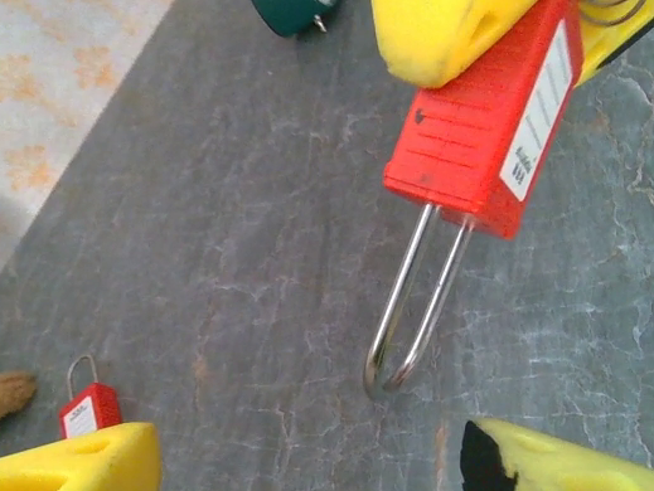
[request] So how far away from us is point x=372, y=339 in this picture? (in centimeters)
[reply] 28.9 cm
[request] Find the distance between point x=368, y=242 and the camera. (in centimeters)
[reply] 31.9 cm
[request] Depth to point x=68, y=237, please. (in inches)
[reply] 19.4 in
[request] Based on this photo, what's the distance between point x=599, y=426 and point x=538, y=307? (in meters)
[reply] 0.060 m
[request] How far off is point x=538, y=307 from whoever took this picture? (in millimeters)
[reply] 252 mm
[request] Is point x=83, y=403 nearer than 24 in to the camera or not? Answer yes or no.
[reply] yes
